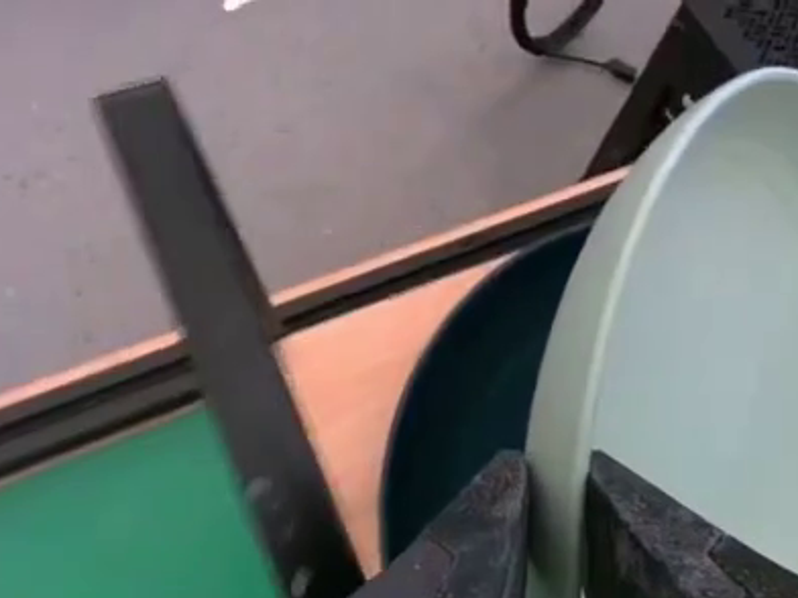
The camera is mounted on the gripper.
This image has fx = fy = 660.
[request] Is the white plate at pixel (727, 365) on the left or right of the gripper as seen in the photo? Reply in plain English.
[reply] Relative to the gripper, the white plate at pixel (727, 365) is on the right.
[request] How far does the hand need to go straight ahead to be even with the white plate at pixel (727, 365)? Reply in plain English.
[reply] Depth-wise, along the approach, the white plate at pixel (727, 365) lies in front of the fingers by 6.4cm.
